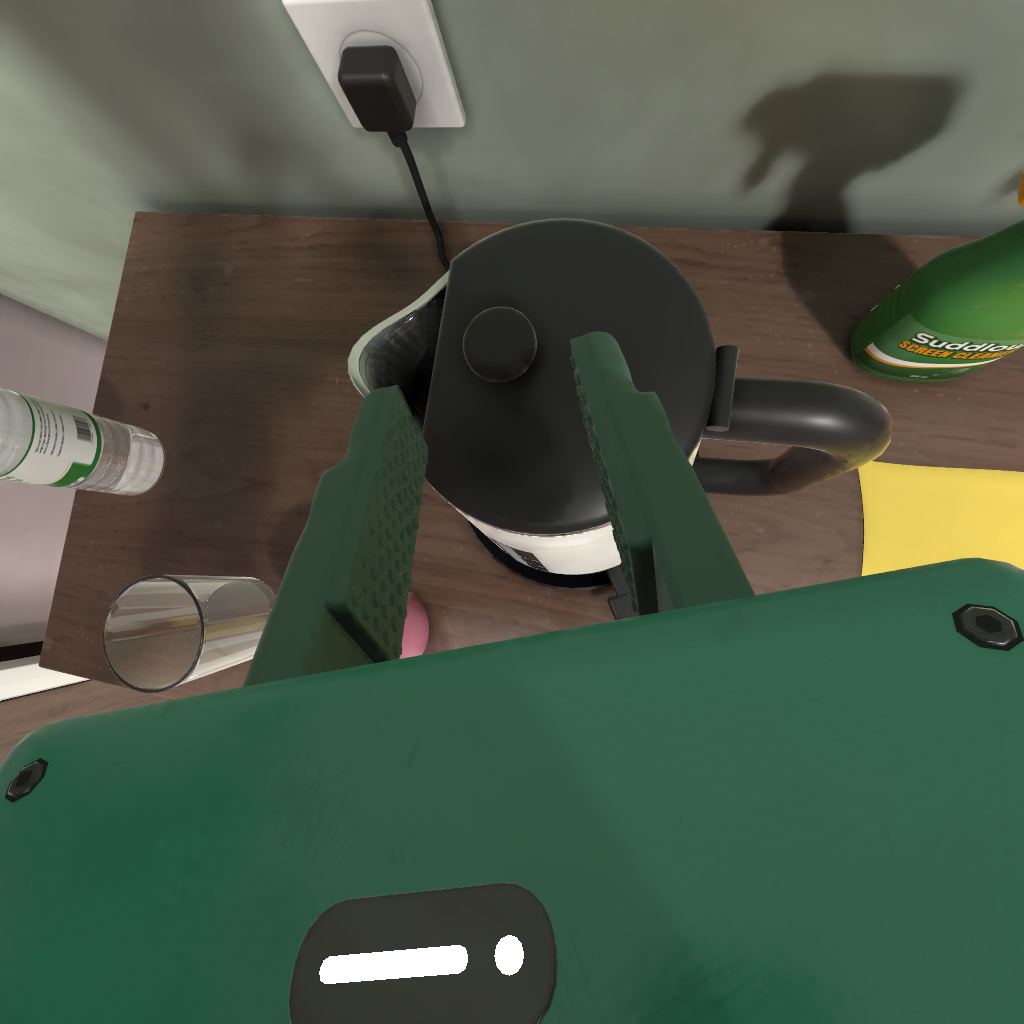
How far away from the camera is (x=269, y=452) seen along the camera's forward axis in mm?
440

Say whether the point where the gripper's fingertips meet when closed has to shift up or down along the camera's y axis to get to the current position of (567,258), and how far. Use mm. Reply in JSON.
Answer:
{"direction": "up", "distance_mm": 52}

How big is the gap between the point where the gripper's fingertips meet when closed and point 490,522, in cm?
5.5

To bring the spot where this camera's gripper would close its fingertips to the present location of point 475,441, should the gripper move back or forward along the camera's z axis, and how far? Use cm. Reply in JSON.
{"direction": "forward", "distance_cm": 3.5}

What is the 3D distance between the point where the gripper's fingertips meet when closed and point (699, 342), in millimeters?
77

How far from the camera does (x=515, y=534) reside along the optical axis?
7.46 inches

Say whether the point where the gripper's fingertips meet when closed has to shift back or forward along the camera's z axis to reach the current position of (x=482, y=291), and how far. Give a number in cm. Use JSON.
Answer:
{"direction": "forward", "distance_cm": 4.0}

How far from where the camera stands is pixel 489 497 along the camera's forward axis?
0.17m

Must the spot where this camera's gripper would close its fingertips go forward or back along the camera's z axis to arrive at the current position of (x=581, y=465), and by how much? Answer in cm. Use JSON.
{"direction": "forward", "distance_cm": 2.8}

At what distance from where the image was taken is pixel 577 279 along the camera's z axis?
175 mm

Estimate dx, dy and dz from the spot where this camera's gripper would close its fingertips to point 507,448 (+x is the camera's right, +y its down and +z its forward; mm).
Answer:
(4, 16, 32)

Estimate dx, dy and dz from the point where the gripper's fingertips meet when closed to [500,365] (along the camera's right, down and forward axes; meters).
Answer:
(0.002, -0.008, 0.015)

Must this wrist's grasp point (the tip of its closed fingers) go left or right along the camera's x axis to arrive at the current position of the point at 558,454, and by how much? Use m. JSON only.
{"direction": "right", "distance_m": 0.021}

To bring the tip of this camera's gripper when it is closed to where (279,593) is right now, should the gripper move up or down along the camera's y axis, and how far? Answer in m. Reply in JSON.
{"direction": "down", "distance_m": 0.052}

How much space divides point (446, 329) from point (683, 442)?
3.76 inches

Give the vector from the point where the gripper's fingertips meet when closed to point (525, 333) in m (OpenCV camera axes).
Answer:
(0.010, -0.018, 0.015)

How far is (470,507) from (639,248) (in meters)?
0.11

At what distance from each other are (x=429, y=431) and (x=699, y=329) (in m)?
0.10

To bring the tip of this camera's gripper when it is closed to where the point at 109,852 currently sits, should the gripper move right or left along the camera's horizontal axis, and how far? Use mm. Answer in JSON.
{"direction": "left", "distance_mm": 32}

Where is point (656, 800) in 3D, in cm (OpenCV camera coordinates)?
(1.1, 2.2, 3.8)
